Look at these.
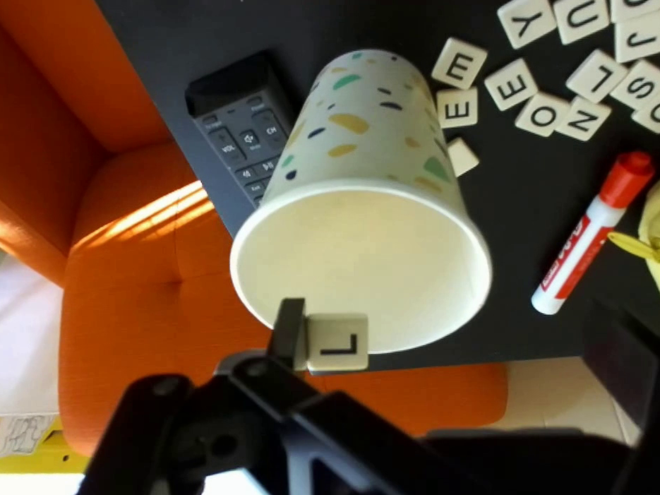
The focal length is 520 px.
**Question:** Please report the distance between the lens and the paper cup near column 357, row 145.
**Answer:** 16.3 cm

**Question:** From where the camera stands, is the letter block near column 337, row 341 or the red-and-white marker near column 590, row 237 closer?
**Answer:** the letter block

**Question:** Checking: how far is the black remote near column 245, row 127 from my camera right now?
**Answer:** 24.6 cm

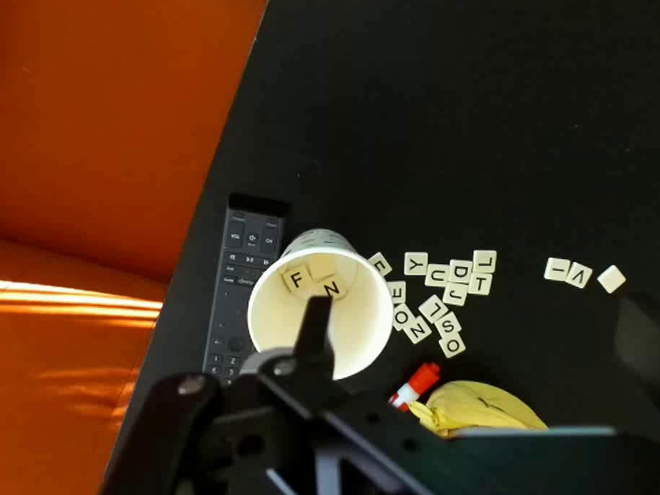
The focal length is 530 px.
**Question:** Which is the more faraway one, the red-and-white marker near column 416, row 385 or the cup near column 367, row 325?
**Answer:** the red-and-white marker

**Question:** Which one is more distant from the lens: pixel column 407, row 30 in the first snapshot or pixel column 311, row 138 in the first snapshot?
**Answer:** pixel column 407, row 30 in the first snapshot

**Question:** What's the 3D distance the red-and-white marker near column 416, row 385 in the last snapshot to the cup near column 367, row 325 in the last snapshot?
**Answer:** 12.8 cm

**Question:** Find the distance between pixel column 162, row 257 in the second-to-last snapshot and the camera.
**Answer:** 70.7 cm

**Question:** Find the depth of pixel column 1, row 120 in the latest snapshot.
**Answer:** 81.0 cm

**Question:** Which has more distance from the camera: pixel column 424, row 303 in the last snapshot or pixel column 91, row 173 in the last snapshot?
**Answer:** pixel column 91, row 173 in the last snapshot

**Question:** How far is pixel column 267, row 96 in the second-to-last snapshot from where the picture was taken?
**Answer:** 23.2 cm

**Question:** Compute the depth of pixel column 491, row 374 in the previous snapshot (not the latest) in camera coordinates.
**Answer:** 57.7 cm

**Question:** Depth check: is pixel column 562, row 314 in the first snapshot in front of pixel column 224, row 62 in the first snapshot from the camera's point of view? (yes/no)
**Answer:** no

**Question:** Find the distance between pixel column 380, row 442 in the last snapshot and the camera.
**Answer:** 8.5 cm

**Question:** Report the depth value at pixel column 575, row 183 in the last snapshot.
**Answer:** 41.5 cm

